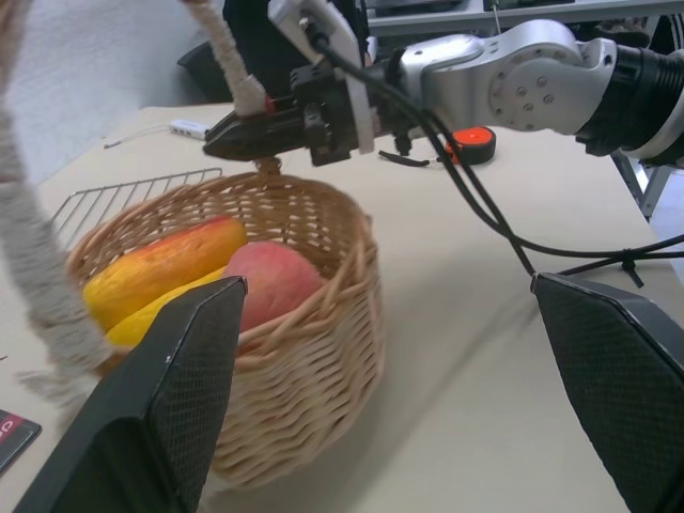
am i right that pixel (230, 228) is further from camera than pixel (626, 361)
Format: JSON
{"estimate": true}
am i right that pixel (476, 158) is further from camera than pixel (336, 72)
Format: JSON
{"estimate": true}
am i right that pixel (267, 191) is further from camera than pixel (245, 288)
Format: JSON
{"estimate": true}
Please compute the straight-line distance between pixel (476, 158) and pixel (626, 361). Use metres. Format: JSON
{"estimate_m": 0.492}
